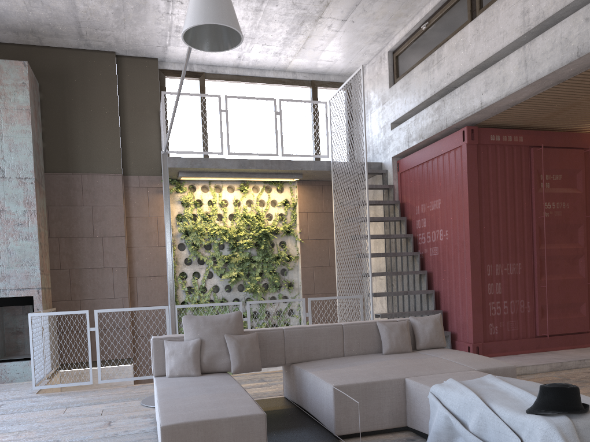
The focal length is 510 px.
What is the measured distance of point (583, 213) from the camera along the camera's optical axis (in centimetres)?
736

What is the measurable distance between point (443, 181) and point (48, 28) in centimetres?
619

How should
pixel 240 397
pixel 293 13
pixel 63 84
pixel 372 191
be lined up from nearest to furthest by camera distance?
1. pixel 240 397
2. pixel 293 13
3. pixel 63 84
4. pixel 372 191

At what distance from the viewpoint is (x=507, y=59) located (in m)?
6.09

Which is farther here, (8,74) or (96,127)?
(96,127)

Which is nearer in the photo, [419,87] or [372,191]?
[419,87]

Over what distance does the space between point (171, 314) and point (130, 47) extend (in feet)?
16.7

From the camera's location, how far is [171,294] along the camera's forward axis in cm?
551

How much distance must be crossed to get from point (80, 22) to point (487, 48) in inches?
222

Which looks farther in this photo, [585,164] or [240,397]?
[585,164]

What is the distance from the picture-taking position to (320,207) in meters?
9.51

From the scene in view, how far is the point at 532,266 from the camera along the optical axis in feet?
23.1

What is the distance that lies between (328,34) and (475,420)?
6983mm

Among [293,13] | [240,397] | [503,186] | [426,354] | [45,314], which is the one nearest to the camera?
[240,397]

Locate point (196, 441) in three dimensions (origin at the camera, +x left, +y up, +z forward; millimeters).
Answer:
(599, -1335, 2934)

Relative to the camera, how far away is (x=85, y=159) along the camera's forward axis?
27.5 feet

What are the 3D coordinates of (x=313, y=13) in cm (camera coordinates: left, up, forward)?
(-26, 297, 788)

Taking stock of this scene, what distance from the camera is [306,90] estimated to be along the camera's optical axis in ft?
32.6

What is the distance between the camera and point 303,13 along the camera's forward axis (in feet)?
25.8

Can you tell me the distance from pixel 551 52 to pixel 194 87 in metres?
5.87

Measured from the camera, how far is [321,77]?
396 inches

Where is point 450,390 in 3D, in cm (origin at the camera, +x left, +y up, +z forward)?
(-106, -114, 331)

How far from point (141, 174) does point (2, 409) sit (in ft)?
14.7
